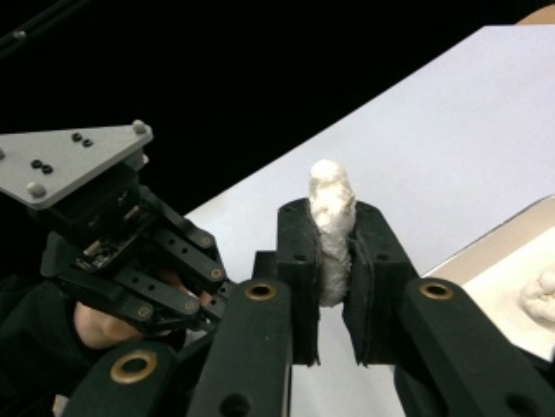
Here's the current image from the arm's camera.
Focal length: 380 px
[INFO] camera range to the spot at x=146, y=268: 0.22 metres.
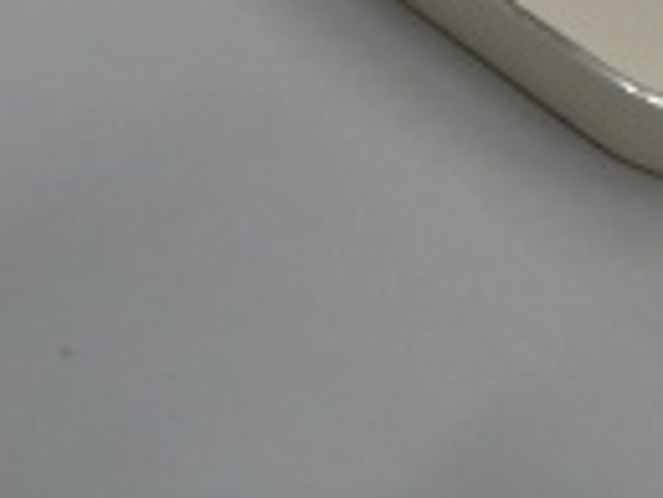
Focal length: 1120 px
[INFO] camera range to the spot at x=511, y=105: 0.19 metres.
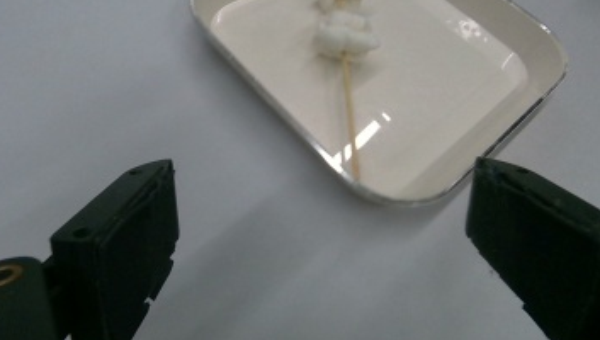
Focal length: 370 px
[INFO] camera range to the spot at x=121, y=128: 0.15 metres.
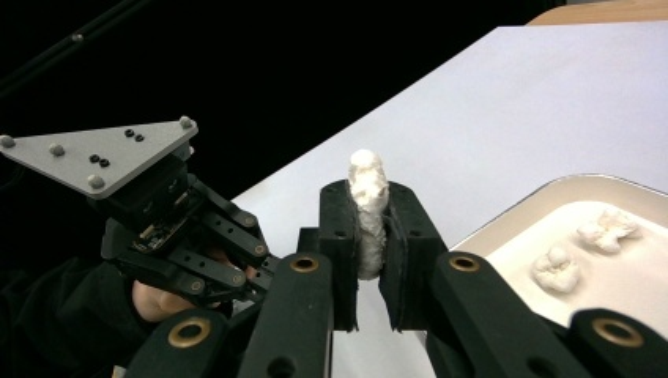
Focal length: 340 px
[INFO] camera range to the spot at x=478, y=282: 0.06 metres.
